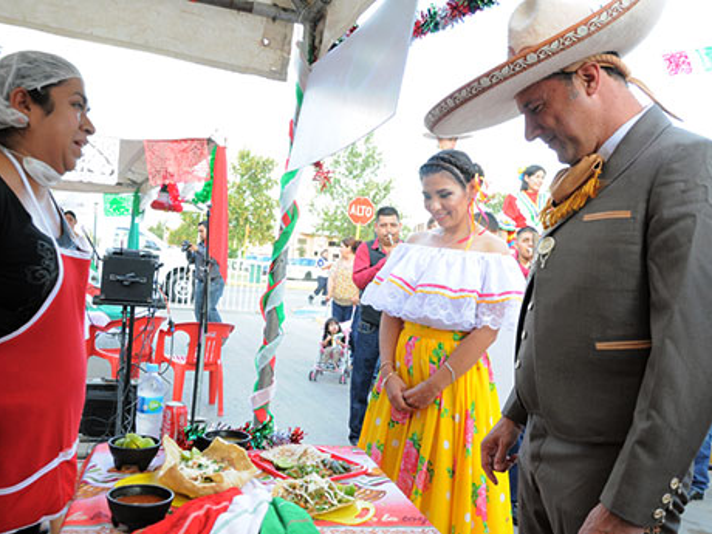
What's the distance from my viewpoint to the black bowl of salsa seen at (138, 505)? 1.20 m or so.
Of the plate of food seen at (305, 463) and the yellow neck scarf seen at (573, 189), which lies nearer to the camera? The yellow neck scarf sits closer.
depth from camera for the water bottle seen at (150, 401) Around 1.92 m.
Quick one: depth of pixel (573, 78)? Estimated at 1.24 m.
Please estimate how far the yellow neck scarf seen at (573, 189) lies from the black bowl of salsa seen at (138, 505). Roughly 0.99 m.
